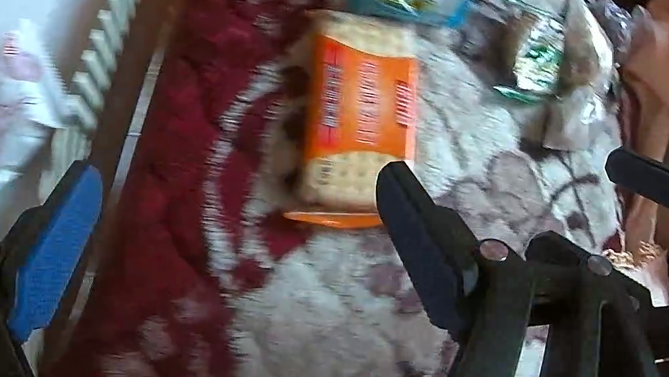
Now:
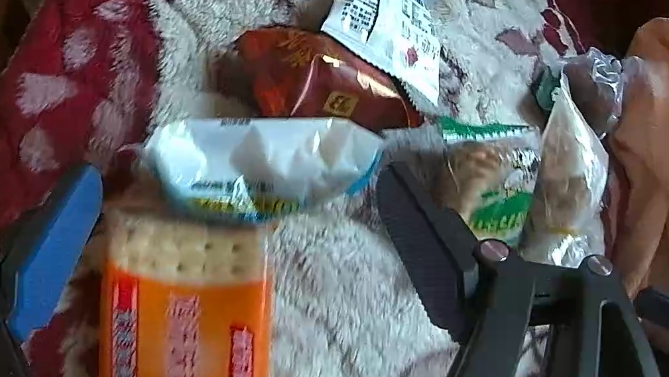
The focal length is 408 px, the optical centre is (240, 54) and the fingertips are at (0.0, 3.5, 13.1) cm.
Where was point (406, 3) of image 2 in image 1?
out of view
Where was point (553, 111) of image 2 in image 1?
[573, 7]
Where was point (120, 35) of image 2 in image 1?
out of view
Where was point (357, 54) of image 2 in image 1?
out of view
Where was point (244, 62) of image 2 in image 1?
out of view
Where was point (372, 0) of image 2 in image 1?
out of view
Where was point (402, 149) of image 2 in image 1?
[480, 13]
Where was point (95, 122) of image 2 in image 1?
out of view
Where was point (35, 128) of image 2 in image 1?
out of view
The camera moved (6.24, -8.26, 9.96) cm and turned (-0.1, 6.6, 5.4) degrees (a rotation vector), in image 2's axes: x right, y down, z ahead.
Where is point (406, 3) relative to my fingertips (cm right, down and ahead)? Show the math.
In image 1: out of view, so can't triangulate
Depth by eye ≈ 19.0 cm
Right of the camera ≈ 8.3 cm
Down from the camera ≈ -2.5 cm
From the fingertips = (right, down, depth) - fingertips = (8.3, -2.5, 19.0) - (0.0, 3.5, 13.1) = (8.3, -6.0, 5.9) cm
Is that point where the fingertips would close? no
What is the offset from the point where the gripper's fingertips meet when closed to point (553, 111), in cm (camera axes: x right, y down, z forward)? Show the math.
In image 1: (573, 7)
Lens distortion: too large to triangulate
Depth by eye ≈ 14.4 cm
Right of the camera ≈ 14.3 cm
Down from the camera ≈ 2.6 cm
From the fingertips = (right, down, depth) - fingertips = (14.3, 2.6, 14.4) - (0.0, 3.5, 13.1) = (14.3, -0.9, 1.3) cm
Is that point where the fingertips would close? no
